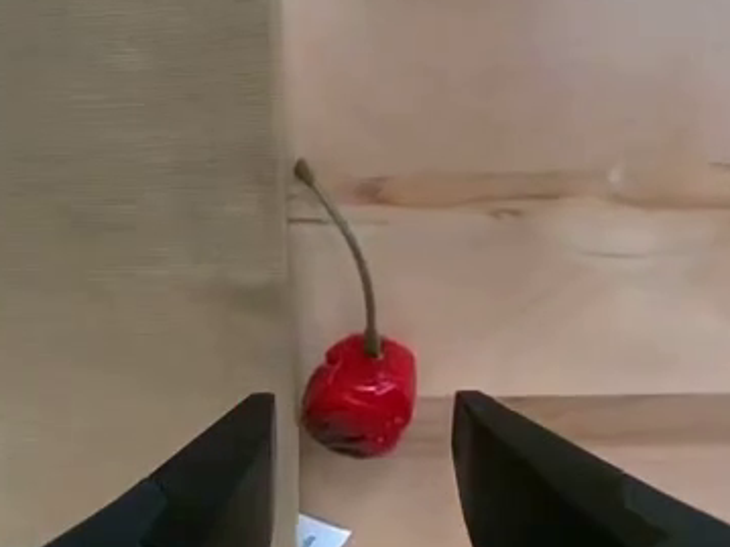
Operator: Along the viewing direction, how far away is the thin curved stem located at column 365, row 277?
Robot: 4.7 inches.
Operator: The thin curved stem located at column 365, row 277 is how far from point column 556, row 186?
Robot: 1.4 inches.
Operator: depth from camera for point column 722, row 112
Robot: 4.3 inches.
Operator: What's the depth of point column 94, row 478 in this frame?
Robot: 5.5 inches.
Operator: Which of point column 651, row 426 and point column 405, row 135 is at the front, depth-wise?
Robot: Point column 405, row 135.
Operator: What is the distance between the camera and point column 556, row 186?
Robot: 4.5 inches.
Operator: What distance is point column 454, row 503 from the camera at?
Robot: 5.5 inches.
